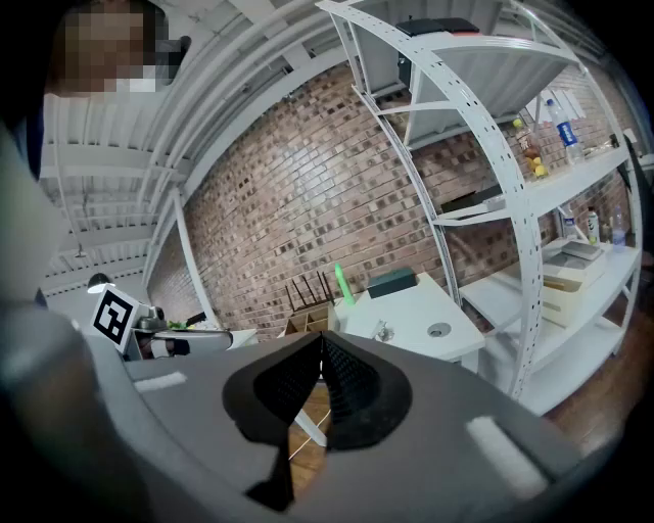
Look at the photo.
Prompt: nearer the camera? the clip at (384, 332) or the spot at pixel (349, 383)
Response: The spot at pixel (349, 383), it seems.

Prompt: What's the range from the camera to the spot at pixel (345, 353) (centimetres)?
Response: The depth is 7.1 cm.

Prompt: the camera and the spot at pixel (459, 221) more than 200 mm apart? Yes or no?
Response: Yes.

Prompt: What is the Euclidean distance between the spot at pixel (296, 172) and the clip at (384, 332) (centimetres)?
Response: Somewhere around 102.6 cm.

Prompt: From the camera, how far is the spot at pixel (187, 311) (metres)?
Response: The depth is 1.989 m.

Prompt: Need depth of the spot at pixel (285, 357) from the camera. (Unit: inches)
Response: Maybe 2.5 in.

